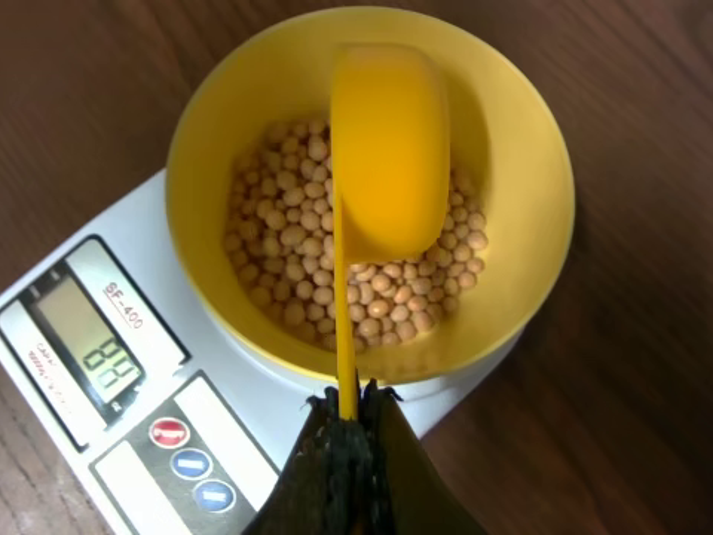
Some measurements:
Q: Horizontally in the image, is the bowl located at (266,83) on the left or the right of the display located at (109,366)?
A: right
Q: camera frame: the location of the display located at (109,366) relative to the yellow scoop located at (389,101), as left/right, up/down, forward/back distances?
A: 10.1 centimeters to the left, 7.9 centimeters down, 6.8 centimeters forward
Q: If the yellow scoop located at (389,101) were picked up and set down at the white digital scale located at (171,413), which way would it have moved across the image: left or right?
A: left
